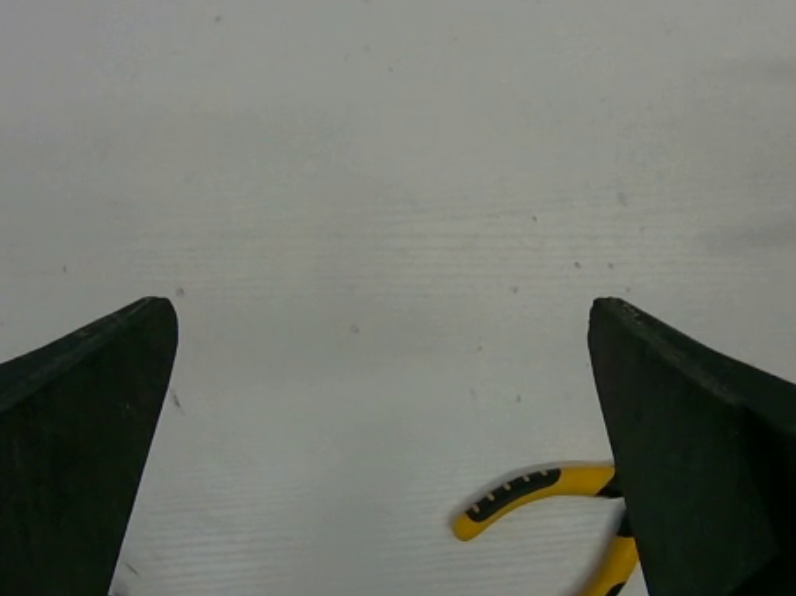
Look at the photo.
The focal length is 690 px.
(1) The pliers - right of the hand or not? Return a boolean.
Solution: True
(2) I need the approach-axis distance from the fingertips to the pliers.
Solution: 0.037 m
